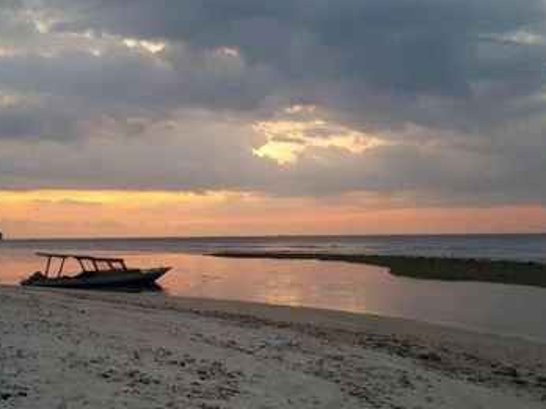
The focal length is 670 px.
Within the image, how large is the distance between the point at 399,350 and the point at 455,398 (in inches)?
198

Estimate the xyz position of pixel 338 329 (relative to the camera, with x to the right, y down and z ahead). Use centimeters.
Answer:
(187, 369, 1993)

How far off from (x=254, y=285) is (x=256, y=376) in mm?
30440

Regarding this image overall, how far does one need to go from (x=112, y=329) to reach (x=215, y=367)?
4195mm

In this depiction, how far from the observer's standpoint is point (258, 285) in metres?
41.6

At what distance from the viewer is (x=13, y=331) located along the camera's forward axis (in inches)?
506

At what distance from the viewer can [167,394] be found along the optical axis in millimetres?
9517

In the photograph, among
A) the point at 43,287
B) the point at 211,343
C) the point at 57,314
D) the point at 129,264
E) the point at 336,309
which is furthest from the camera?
the point at 129,264

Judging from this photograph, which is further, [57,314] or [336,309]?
[336,309]

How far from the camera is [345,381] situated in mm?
11754

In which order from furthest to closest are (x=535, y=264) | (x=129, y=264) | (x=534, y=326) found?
(x=129, y=264) → (x=535, y=264) → (x=534, y=326)

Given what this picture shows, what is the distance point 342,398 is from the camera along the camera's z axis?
34.4 ft

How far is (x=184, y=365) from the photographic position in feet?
37.9

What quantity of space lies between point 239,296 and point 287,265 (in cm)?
3206

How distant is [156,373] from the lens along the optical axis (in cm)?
1065

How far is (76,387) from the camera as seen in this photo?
9.08 metres

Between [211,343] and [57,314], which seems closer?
[211,343]

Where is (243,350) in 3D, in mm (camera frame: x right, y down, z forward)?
(-618, 3040, 13968)

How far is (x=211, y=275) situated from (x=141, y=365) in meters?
42.1

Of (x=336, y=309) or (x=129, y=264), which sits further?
(x=129, y=264)

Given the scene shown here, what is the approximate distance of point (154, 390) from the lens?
9.59 metres

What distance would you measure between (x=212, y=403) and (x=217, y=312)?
45.9ft

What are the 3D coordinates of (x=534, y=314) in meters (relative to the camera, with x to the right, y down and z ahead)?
(10.17, 4.33, 27.43)
